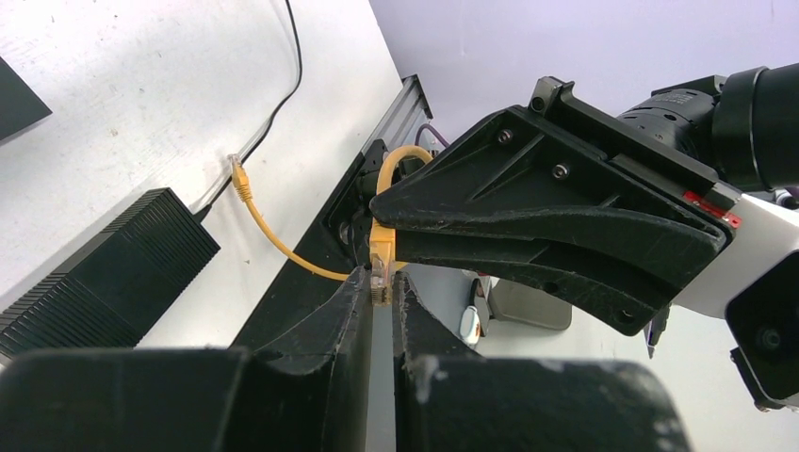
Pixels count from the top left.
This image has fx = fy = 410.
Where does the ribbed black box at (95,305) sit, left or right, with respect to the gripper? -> left
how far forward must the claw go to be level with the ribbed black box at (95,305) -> 4.2 cm
